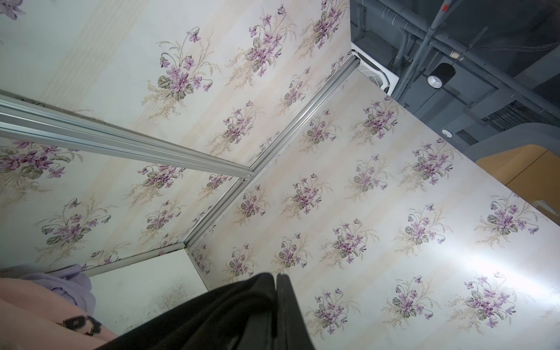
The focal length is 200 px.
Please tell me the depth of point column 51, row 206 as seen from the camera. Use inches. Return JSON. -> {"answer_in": 14.4}
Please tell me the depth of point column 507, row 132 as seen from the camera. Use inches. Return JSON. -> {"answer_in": 71.1}
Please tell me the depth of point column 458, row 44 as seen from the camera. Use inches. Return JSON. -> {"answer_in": 69.4}
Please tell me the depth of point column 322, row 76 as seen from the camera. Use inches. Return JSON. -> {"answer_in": 26.6}
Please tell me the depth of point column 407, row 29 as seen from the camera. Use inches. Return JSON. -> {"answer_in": 77.8}
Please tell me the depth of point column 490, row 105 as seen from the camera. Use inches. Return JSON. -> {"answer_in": 78.1}
